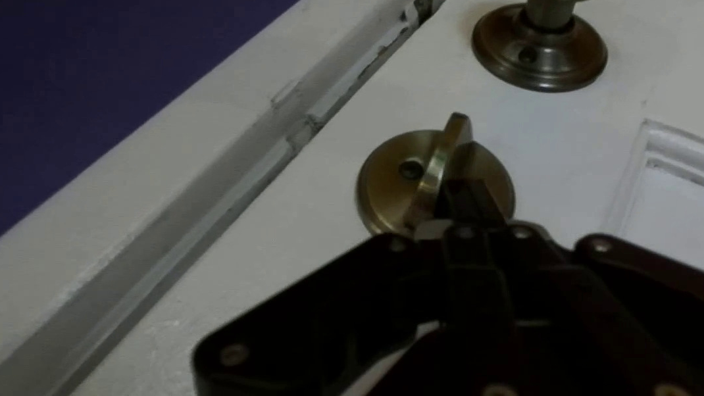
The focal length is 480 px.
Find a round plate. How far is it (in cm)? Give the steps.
Pixel: (542, 61)
Edge pixels: (472, 35), (604, 64)
Apparent size = sqrt((604 - 472)**2 + (64 - 35)**2) = 135 px
True size ~ 6.7 cm
Depth = focal length * true size / apparent size = 480 * 6.7 / 135 = 23.8 cm
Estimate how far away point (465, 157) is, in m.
0.186
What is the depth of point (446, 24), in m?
0.269
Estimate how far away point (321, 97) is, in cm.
22.5
